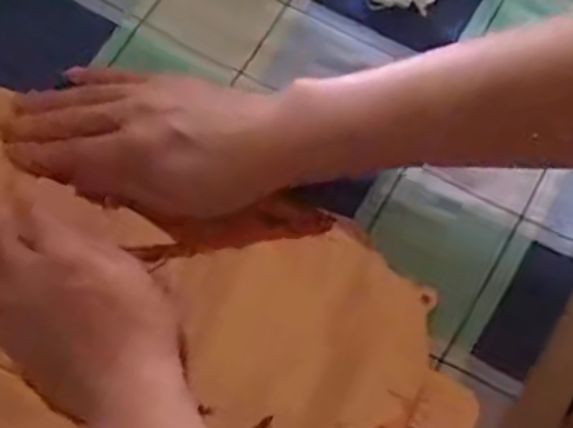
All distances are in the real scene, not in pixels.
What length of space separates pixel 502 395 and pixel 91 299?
0.211 meters

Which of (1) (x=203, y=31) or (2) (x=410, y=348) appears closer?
(2) (x=410, y=348)

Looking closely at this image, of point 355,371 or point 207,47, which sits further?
point 207,47

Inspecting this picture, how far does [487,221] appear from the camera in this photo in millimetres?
437

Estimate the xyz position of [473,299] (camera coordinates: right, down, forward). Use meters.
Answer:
(0.098, 0.046, 0.419)

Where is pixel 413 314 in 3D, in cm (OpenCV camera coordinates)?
(6.6, 5.3, 41.2)

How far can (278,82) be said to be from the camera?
450 millimetres

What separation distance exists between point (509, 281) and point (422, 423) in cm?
9.2

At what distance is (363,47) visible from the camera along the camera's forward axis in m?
0.465

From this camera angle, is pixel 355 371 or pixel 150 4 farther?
pixel 150 4

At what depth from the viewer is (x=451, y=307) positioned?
41.6cm

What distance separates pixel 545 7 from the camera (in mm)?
484

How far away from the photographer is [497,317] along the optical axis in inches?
16.38

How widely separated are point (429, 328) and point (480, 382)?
0.037 meters

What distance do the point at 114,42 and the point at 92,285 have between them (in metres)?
0.165

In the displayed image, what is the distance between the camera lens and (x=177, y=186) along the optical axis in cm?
40.6

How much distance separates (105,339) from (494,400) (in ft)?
0.646

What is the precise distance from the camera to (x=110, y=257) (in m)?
0.395

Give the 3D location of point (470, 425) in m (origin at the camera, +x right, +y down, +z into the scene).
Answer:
(0.092, 0.106, 0.392)

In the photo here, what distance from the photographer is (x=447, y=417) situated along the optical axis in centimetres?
39.4

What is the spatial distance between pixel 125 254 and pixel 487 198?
20.1cm
